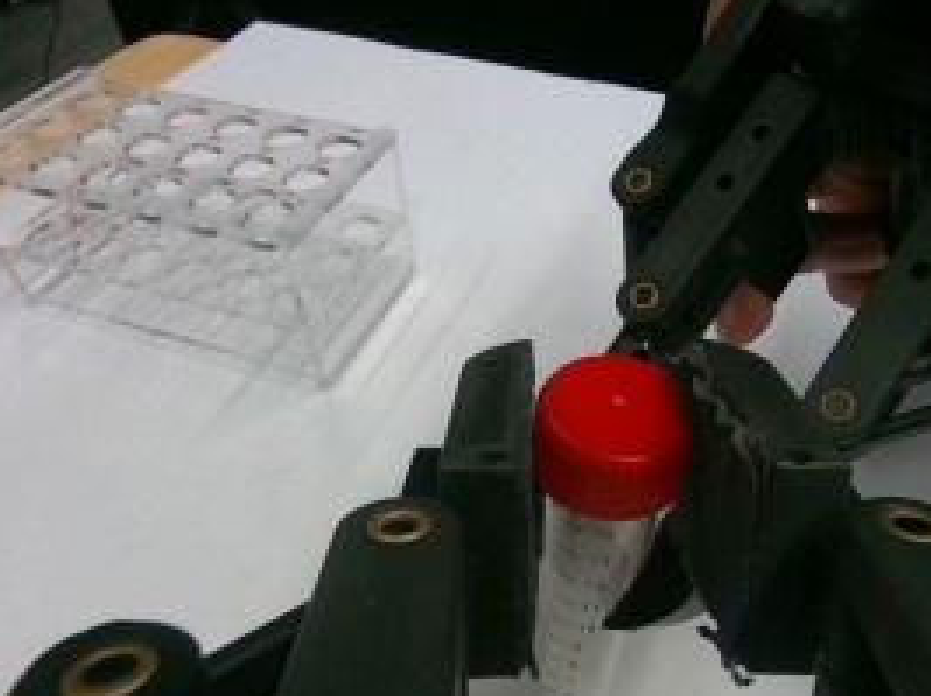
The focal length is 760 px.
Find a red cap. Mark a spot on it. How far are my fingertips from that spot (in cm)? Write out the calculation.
Where the fingertips would meet: pixel (604, 432), depth: about 11.4 cm
Red cap: pixel (607, 424), depth: about 8.9 cm
Ahead = object depth - fingertip depth = 8.9 - 11.4 = -2.5 cm
Right of the fingertips: about -0.2 cm
Down from the fingertips: about -0.2 cm
Distance = sqrt(ahead^2 + right^2 + down^2) = sqrt((-2.5)^2 + (-0.2)^2 + (-0.2)^2) = 2.5 cm
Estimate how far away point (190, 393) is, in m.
0.301
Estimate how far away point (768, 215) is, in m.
0.142
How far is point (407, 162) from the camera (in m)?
0.418
